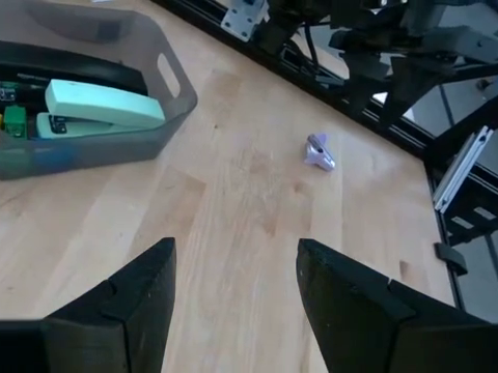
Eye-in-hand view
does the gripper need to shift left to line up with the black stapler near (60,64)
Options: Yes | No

Yes

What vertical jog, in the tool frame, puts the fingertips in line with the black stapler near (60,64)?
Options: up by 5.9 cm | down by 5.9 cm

up by 5.9 cm

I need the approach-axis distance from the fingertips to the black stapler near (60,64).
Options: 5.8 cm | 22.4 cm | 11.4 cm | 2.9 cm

22.4 cm

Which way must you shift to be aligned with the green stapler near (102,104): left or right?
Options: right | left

left

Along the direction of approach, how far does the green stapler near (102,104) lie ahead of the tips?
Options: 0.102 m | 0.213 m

0.213 m

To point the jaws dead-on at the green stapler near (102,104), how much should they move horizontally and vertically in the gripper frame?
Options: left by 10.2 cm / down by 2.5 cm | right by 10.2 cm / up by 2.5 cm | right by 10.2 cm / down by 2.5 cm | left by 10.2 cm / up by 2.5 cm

left by 10.2 cm / up by 2.5 cm

